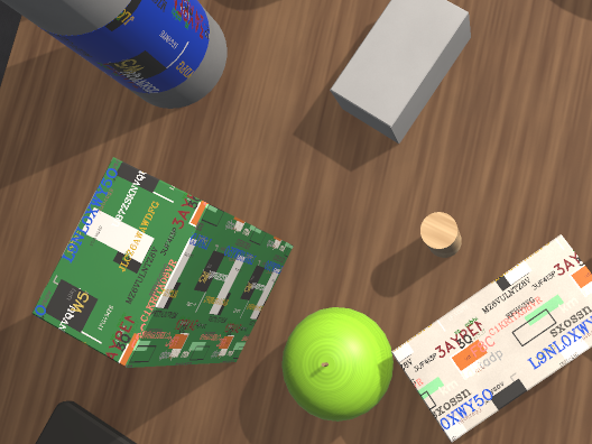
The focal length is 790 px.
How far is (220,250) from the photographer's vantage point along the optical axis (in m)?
0.470

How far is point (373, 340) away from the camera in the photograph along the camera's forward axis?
1.699ft

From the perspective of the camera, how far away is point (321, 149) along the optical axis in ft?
1.985

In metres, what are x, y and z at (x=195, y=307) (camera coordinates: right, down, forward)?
(-0.060, 0.051, 0.474)

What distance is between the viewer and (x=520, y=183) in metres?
0.563

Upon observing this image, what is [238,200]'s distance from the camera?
24.24 inches

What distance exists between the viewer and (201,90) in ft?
2.052

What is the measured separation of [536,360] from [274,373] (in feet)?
0.654

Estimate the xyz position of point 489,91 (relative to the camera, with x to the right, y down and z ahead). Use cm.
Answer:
(14.5, -9.8, 57.9)

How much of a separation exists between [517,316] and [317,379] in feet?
0.435

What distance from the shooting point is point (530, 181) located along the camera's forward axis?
56.1cm

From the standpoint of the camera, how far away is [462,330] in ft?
1.603
